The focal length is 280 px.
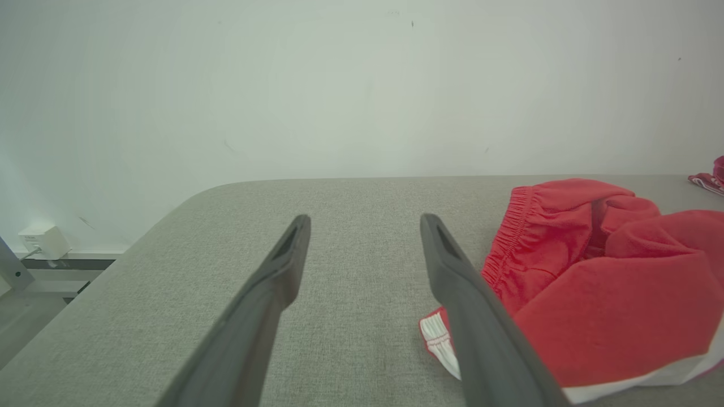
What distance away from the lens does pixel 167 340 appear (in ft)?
0.73

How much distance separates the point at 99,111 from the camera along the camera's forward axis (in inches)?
23.09

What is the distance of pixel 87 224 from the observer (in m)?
0.72

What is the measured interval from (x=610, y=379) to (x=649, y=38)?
726 millimetres

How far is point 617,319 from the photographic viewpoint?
0.17 meters

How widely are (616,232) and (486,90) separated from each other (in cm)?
44.6

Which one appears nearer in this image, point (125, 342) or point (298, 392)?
point (298, 392)

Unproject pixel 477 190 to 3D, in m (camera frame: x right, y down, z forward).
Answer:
(0.175, -0.040, 0.417)

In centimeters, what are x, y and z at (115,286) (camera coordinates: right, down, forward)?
(-26.8, 7.7, 28.4)

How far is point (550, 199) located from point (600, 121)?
542mm

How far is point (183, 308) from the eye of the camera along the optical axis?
0.25 metres

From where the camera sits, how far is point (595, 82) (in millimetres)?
556

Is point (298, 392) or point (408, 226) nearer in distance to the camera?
point (298, 392)

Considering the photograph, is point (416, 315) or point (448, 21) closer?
point (416, 315)

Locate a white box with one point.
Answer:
(44, 240)

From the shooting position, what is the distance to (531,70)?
1.796 ft

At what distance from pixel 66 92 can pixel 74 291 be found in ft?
1.57

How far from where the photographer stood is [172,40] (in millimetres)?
525
